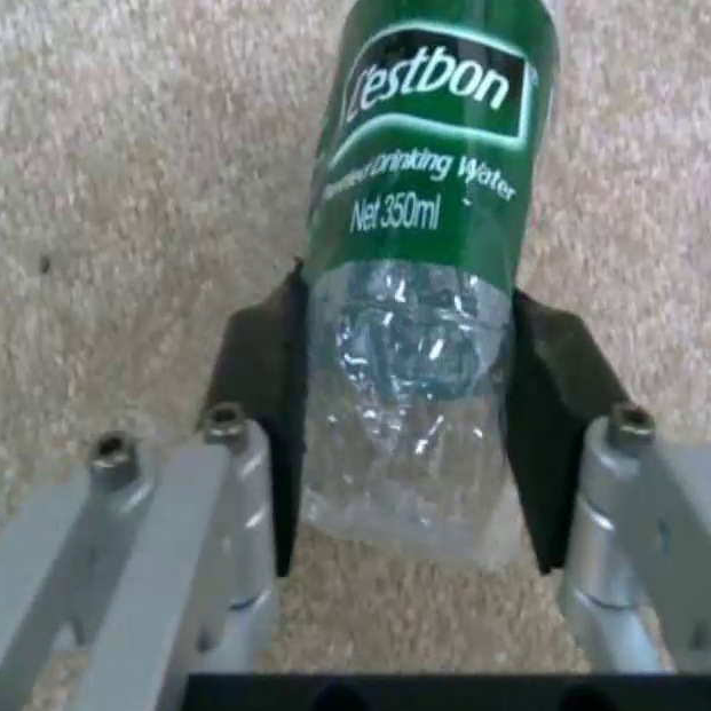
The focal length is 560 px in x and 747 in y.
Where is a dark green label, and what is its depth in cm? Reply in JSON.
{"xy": [437, 109], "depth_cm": 11.0}
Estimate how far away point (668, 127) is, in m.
0.20
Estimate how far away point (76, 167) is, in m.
0.16
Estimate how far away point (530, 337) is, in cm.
10.7
